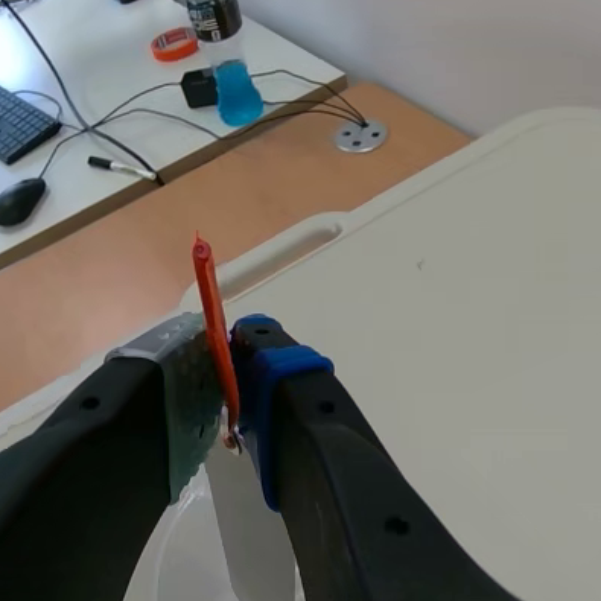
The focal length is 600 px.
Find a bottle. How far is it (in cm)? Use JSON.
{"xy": [212, 8], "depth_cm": 77.4}
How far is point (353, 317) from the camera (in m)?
0.366
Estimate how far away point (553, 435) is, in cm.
29.3
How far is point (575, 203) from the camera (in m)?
0.387
